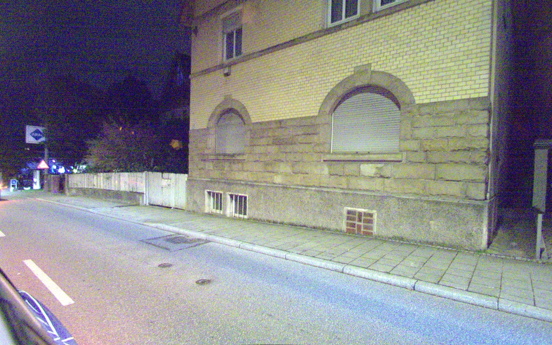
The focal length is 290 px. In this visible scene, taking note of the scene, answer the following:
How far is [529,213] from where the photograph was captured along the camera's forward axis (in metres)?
8.34

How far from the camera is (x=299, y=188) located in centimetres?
745

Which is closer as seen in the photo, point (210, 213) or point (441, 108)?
point (441, 108)

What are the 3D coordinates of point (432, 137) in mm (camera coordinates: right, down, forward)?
(3075, -627, 5481)

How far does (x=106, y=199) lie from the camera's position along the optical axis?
16.3 m

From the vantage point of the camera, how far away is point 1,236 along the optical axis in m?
7.23

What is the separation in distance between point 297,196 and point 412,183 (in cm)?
282

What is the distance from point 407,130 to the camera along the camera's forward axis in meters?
5.74

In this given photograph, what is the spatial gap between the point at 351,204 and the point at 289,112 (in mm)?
2894

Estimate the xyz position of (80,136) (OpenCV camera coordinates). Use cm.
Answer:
(-1818, -319, 2733)

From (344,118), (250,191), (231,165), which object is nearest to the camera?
(344,118)

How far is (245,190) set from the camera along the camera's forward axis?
28.8 feet

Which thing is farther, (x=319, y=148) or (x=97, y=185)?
(x=97, y=185)

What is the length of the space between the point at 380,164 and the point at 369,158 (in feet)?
0.88

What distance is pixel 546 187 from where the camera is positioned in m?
9.19

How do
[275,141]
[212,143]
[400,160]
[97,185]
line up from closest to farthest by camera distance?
[400,160]
[275,141]
[212,143]
[97,185]

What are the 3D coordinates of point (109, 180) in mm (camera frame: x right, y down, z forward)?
(-9067, 481, 16081)

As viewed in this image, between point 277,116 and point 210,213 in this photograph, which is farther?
point 210,213

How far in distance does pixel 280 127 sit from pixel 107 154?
1268cm

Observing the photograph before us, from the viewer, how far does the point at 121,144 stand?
54.9ft

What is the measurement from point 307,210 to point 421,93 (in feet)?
11.8

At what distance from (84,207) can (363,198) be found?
12.4 meters

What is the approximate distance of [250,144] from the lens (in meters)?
8.76
